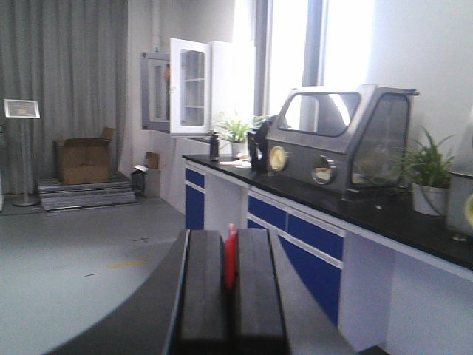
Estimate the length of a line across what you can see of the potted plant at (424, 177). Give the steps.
True size ~ 33.5 cm
Opposite edges: (420, 212), (430, 135)
Size in pixels = sqrt((430 - 420)**2 + (212 - 135)**2) = 78 px
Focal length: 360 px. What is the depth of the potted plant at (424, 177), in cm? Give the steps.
Depth = focal length * true size / size in pixels = 360 * 33.5 / 78 = 154.6 cm
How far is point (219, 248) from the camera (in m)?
0.101
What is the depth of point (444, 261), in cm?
116.3
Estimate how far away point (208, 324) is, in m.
0.077
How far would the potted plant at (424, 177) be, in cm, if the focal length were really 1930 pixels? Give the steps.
Depth = focal length * true size / size in pixels = 1930 * 33.5 / 78 = 828.9 cm
